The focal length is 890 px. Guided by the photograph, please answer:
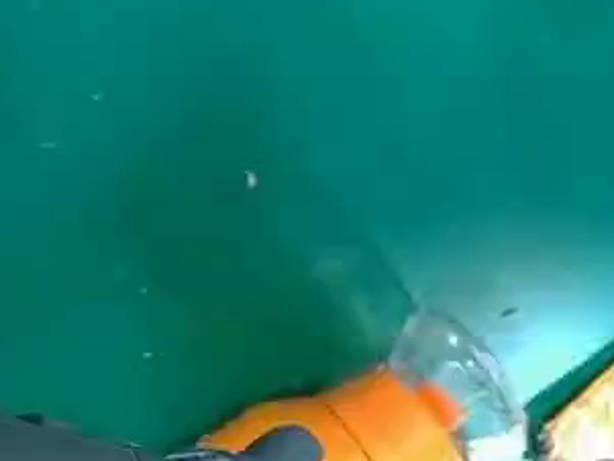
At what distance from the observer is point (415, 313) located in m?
0.347

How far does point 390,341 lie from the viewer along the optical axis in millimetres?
350

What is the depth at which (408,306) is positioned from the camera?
345 millimetres

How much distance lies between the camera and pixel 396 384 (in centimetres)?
30.7
